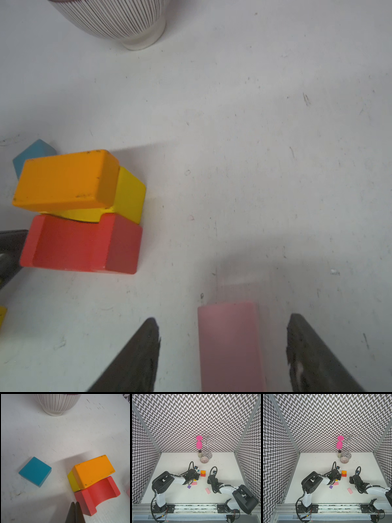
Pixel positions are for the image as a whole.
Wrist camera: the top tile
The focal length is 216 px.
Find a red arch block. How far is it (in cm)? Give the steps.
Pixel: (72, 244)
Edge pixels: (79, 270), (82, 222)
Size in pixels = √((82 - 79)² + (270 - 222)²) = 48 px
Actual size ≈ 2.9 cm
Depth = focal length × actual size / size in pixels = 216 × 2.9 / 48 = 13.0 cm
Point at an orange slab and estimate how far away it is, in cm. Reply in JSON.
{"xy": [65, 179], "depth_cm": 12.2}
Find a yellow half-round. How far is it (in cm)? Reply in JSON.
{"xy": [129, 196], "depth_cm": 14.0}
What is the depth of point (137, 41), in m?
0.19
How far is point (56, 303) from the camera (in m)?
0.15
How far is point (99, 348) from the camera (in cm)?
13.1
